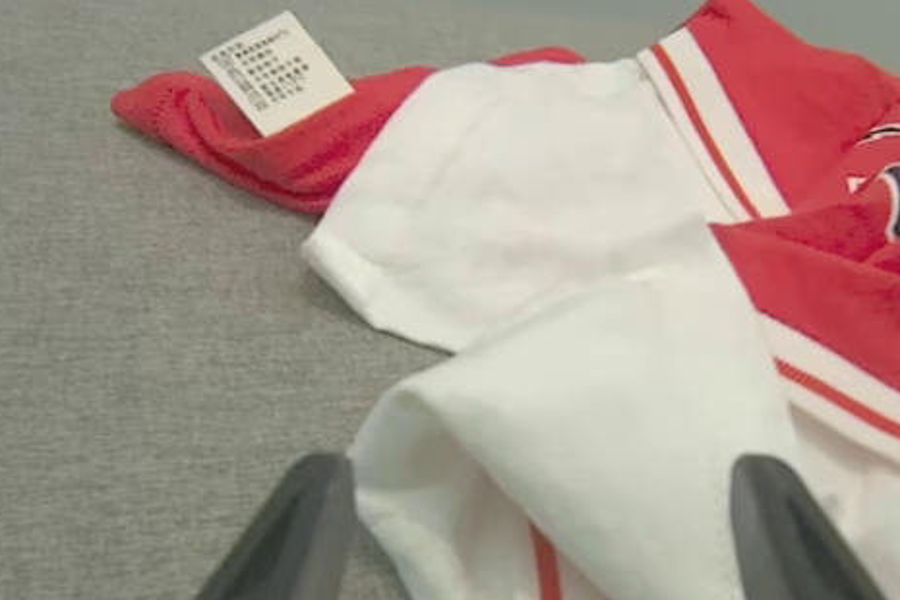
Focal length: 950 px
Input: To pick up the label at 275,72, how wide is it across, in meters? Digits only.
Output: 0.024
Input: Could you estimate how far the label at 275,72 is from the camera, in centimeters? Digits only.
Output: 22.7
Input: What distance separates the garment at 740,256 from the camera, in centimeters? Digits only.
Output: 17.6
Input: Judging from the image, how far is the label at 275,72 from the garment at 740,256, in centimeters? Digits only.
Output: 12.4
